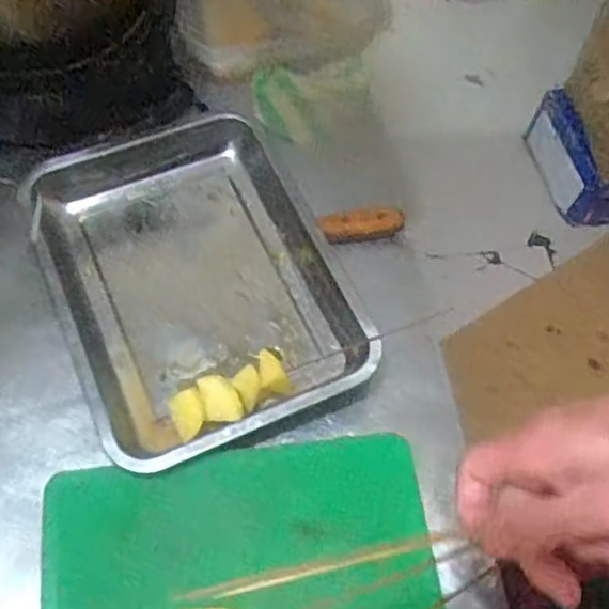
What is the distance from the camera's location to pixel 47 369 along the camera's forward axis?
2.248 feet

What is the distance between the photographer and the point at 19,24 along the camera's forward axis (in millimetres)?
708

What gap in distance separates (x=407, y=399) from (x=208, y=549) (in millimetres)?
243

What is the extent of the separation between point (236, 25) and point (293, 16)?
84 mm

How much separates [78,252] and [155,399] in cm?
18.6

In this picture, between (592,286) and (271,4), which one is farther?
(592,286)

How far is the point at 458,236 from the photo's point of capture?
72.77 inches

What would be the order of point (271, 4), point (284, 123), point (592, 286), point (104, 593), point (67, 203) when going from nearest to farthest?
point (104, 593)
point (67, 203)
point (284, 123)
point (271, 4)
point (592, 286)

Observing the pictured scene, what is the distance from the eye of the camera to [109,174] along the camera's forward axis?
794 millimetres

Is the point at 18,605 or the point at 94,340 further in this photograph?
the point at 94,340

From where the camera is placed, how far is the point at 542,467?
358 mm

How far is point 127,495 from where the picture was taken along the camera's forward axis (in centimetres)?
61.2

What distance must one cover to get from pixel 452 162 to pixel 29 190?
4.680ft

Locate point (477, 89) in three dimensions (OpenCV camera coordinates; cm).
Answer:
(52.7, -65.7, 218.6)

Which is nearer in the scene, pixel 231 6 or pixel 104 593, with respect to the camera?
pixel 104 593

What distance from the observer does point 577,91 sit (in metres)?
1.674

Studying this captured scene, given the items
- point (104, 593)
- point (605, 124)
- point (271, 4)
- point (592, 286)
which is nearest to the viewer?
point (104, 593)

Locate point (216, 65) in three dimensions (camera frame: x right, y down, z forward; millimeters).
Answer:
(-107, -290, 880)

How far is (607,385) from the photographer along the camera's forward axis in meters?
1.775

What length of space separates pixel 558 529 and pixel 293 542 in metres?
0.311

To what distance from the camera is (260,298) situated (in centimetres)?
75.6

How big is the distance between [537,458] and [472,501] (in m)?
0.047

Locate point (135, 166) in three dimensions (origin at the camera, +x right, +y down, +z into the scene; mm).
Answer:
(-187, -153, 801)
